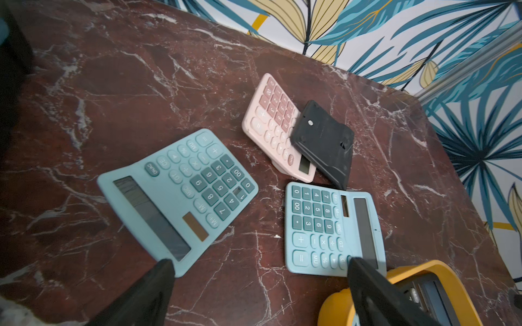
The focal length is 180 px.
To place the pink calculator at (272, 114) at the outer blue calculator at (176, 196), the robot would have to move it horizontally to the left in the image.
Looking at the image, the outer blue calculator at (176, 196) is positioned relative to the pink calculator at (272, 114) in this vertical direction: down.
